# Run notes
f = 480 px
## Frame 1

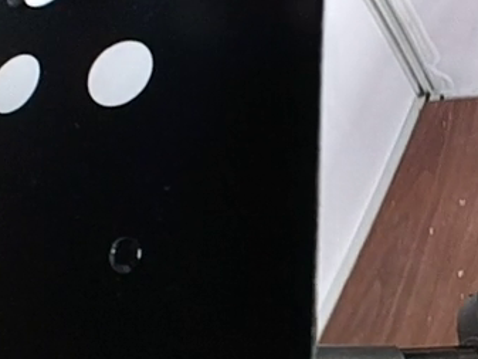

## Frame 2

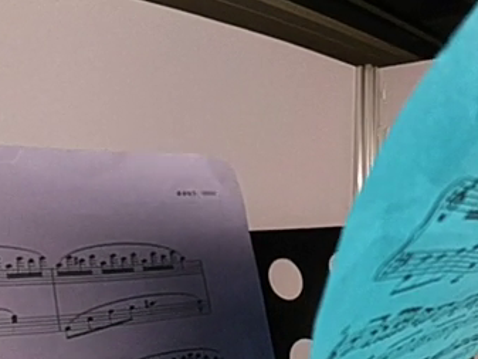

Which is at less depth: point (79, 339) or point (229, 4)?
point (79, 339)
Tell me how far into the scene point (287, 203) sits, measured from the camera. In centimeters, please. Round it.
72
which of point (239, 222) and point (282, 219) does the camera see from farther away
point (282, 219)
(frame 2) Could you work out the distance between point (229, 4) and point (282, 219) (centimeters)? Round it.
272
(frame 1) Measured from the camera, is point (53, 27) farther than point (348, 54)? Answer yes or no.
No.
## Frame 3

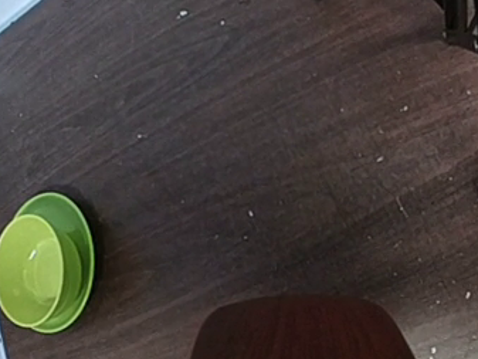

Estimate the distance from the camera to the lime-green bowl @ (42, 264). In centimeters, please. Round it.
49
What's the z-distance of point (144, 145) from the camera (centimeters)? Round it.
49
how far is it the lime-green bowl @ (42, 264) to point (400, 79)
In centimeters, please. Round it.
41
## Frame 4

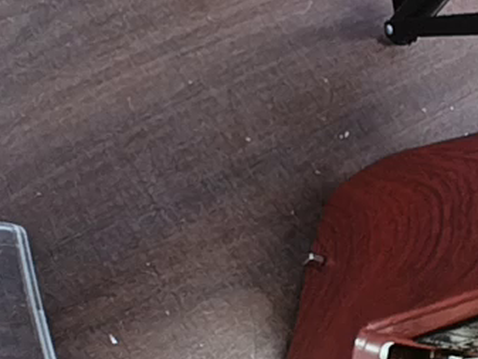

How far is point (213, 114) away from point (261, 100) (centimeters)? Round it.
3
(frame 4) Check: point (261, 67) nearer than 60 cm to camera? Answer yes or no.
Yes.
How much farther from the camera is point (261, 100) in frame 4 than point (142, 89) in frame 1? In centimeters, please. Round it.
12
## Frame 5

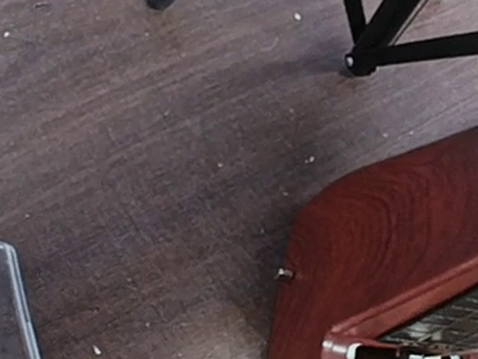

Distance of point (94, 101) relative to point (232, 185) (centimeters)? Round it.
9
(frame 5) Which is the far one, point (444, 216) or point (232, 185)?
point (232, 185)
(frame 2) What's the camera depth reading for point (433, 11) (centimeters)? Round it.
353
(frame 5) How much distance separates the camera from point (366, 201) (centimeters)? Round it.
18
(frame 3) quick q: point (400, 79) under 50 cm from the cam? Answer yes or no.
Yes.
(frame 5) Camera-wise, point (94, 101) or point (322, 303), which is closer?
point (322, 303)
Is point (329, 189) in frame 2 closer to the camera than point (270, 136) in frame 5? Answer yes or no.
No.
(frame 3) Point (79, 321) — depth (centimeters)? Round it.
48
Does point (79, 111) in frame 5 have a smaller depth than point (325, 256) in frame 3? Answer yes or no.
Yes.
